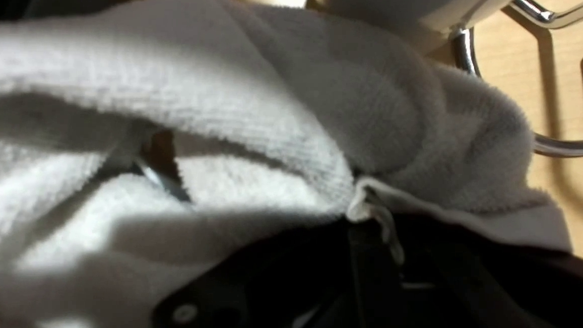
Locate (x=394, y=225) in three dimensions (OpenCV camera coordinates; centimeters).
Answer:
(3.5, 2.1, 12.3)

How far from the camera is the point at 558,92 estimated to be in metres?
0.219

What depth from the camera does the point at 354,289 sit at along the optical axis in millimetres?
85

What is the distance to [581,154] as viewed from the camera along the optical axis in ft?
0.707

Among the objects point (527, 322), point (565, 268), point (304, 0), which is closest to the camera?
point (527, 322)

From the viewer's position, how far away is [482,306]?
78 millimetres

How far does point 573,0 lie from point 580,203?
122mm

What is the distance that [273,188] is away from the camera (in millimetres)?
113

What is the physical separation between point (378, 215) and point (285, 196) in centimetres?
3.1

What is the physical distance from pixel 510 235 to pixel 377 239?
0.039m

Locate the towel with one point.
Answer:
(253,100)

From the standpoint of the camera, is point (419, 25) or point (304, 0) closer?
point (419, 25)

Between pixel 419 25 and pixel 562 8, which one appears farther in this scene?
pixel 562 8

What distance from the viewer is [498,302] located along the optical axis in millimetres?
78

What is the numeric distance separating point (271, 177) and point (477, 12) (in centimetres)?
9.5

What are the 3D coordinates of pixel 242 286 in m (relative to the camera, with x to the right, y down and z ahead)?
(-0.012, 0.031, 0.093)

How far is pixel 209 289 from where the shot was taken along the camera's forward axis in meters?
0.092

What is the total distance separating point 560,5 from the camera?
215mm
